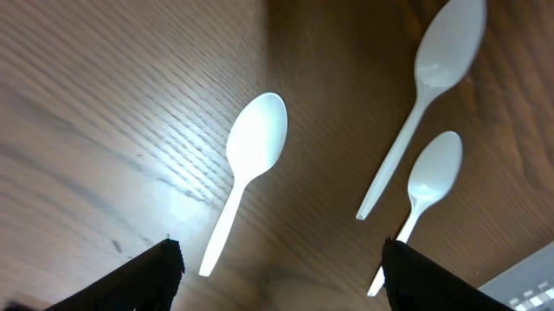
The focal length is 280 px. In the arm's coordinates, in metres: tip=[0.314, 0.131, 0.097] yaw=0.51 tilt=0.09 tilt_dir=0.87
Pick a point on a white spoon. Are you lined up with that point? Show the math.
White spoon: pixel (258, 130)
Spot straight below the gripper: (265, 139)
Gap right in the picture ≈ -0.005 m
Gap up in the picture ≈ 0.006 m
Picture right, in the arm's axes = (cos(yaw), sin(yaw)) = (cos(0.51), sin(0.51)) = (0.873, 0.488)
Picture up, in the arm's axes = (-sin(yaw), cos(yaw)) = (-0.488, 0.873)
Move = gap right × picture right + gap up × picture up = -0.005 × (0.873, 0.488) + 0.006 × (-0.488, 0.873) = (-0.007, 0.003) m
New position = tip + move = (0.314, 0.131) + (-0.007, 0.003) = (0.307, 0.134) m
Distance to move = √((-0.007)² + 0.003²) = 0.008 m
Lined up (within 0.02 m)? 0.008 < 0.02, so yes
